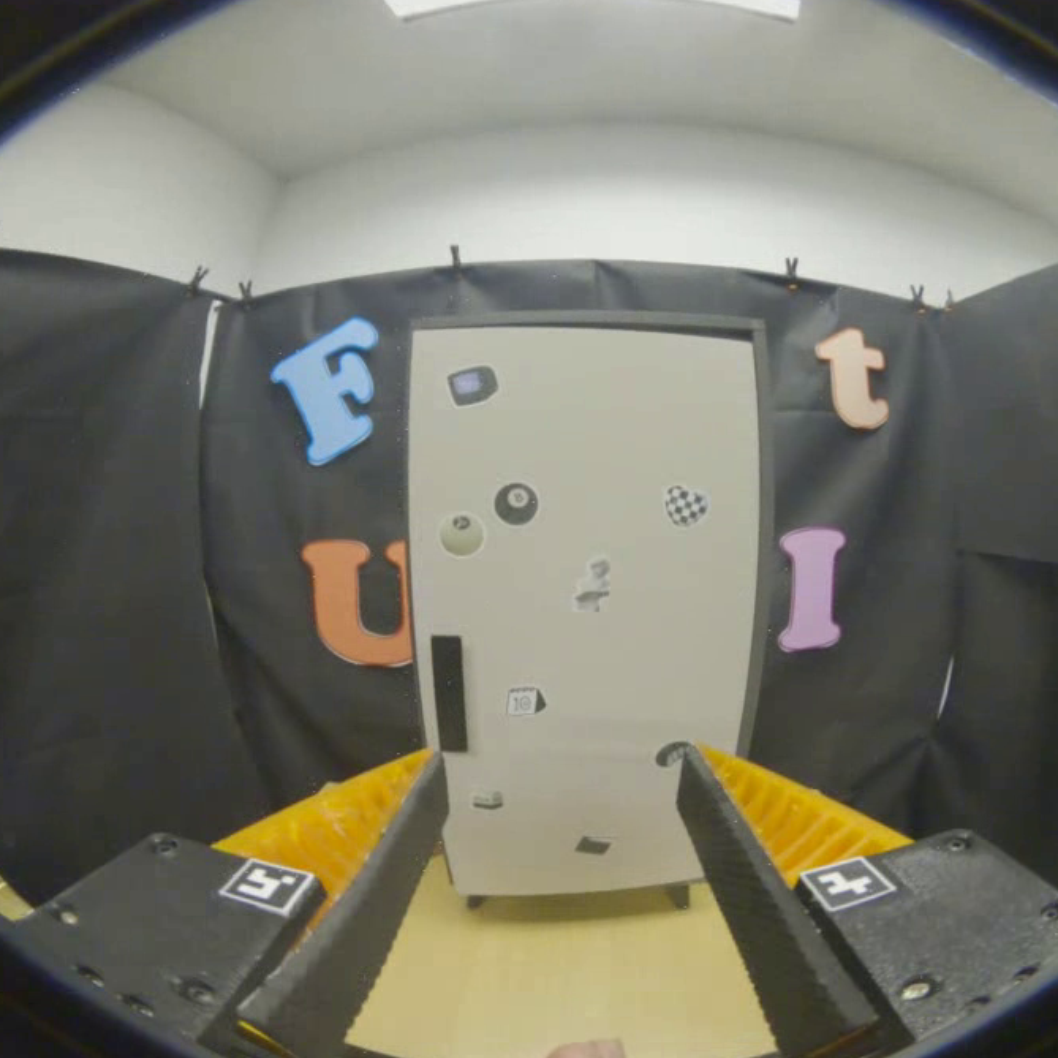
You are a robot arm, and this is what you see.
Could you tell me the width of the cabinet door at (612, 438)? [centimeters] roughly 36.3 centimeters
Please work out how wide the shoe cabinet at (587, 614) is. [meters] roughly 0.362 meters
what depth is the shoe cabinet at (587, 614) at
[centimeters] roughly 50.4 centimeters
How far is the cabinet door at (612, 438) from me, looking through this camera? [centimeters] roughly 48.0 centimeters
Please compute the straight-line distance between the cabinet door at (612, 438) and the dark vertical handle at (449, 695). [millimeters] roughly 343 millimeters
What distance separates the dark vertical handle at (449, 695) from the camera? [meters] roughly 0.512 meters
